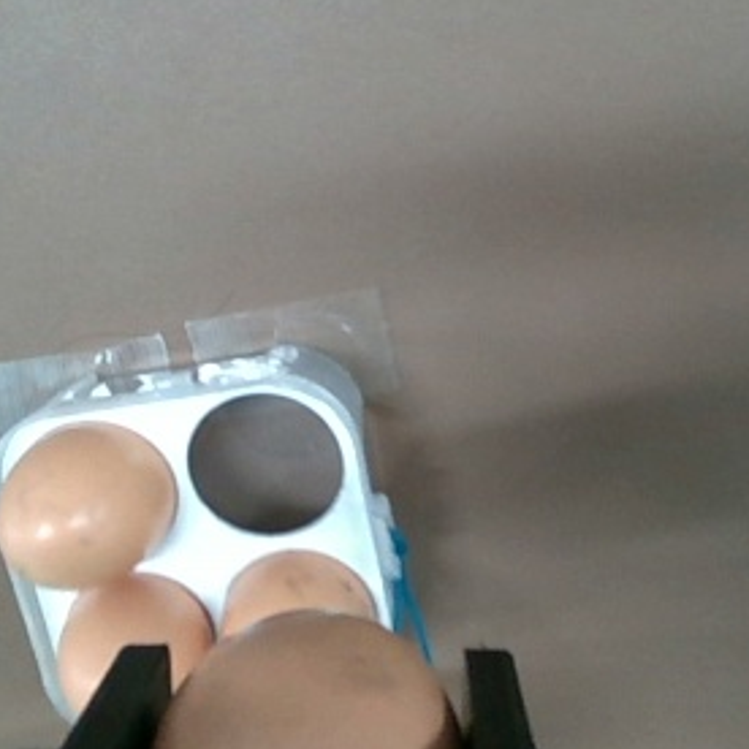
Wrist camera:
Let me know the depth of the brown egg at <90, 497>. Report lengths in centimeters.
26.3 centimetres
How wide does the hand have to open to take the brown egg at <90, 497> (centimeters)?
4.4 centimetres
